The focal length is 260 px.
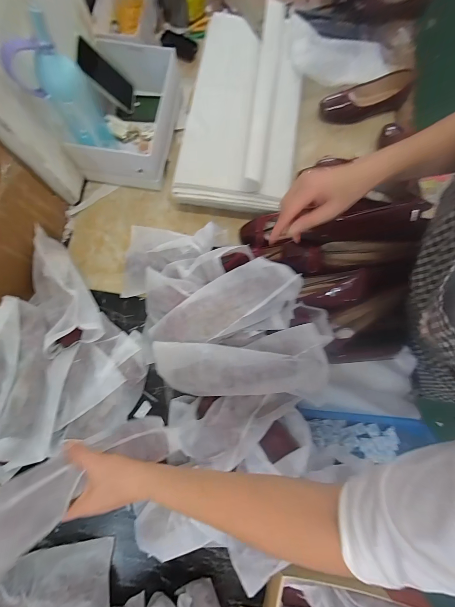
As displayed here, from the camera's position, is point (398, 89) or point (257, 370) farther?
point (398, 89)

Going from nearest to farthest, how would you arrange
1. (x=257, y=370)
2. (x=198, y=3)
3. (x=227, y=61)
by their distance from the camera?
(x=257, y=370) < (x=227, y=61) < (x=198, y=3)

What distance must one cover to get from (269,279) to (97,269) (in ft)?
1.46

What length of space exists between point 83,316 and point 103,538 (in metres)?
0.47

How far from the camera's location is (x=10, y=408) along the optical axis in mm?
445

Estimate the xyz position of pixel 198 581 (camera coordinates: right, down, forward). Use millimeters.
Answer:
(-59, 558, 525)

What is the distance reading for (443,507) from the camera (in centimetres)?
18.5

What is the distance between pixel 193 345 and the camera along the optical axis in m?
0.46

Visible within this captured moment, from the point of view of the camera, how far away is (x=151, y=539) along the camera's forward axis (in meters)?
0.47

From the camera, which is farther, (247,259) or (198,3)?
(198,3)

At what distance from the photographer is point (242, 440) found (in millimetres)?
436

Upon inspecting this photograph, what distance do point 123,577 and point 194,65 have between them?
4.296ft

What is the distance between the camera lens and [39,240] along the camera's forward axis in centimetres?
55.5

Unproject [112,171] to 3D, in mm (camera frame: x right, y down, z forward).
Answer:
(-281, -324, 639)

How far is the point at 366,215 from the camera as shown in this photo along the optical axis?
48.8cm

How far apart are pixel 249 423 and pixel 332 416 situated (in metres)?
0.20

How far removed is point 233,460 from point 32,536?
26.7 centimetres

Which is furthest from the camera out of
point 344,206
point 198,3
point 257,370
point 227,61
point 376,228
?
point 198,3

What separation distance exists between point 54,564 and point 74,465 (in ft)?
1.27

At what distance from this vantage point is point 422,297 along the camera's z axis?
347 millimetres

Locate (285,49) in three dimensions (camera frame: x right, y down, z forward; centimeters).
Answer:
(15.6, -68.3, 70.1)

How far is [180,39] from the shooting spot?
0.74 m

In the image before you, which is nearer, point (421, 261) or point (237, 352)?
point (421, 261)
